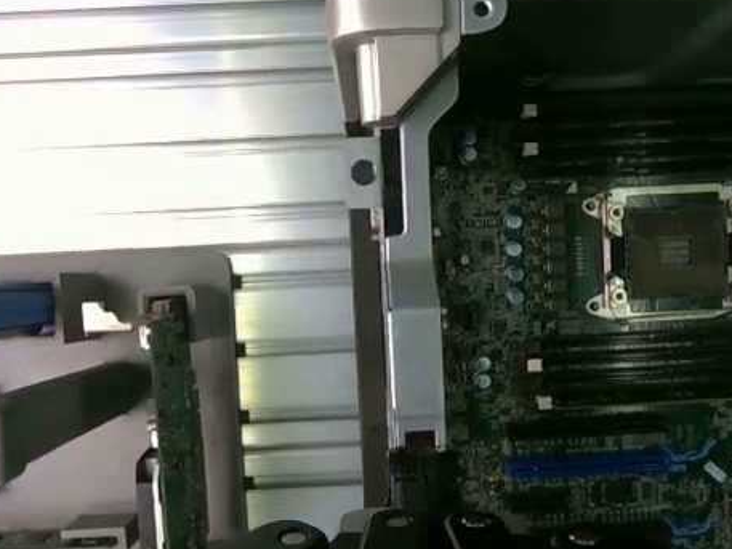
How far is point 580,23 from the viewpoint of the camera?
0.782 feet

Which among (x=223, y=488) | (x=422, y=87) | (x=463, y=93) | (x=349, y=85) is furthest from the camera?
(x=223, y=488)

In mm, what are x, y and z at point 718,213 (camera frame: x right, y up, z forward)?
(198, 34, 346)

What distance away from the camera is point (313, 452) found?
372 millimetres

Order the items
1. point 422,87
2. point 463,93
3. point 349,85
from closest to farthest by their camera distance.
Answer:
1. point 422,87
2. point 349,85
3. point 463,93

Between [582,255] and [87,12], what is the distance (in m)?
0.320

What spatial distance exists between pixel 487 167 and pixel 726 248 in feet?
0.466

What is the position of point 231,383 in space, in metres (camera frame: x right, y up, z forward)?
(-0.078, -0.064, 0.370)

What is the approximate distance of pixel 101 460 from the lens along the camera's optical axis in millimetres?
369

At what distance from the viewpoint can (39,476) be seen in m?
0.369

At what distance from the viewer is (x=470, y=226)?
0.351 meters

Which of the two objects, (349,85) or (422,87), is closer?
(422,87)

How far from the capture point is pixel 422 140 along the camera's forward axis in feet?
0.716

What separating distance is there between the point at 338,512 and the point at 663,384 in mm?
202

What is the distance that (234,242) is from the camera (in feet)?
1.225

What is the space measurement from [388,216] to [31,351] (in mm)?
261

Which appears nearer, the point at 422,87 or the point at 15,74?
the point at 422,87

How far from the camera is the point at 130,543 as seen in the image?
1.148ft

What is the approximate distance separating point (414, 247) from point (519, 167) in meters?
0.156

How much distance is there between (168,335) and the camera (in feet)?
1.010

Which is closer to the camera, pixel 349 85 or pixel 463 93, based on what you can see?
pixel 349 85

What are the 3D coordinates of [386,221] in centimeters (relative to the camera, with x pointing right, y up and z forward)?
(0.7, 1.8, 21.9)

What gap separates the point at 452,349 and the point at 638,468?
0.409 ft
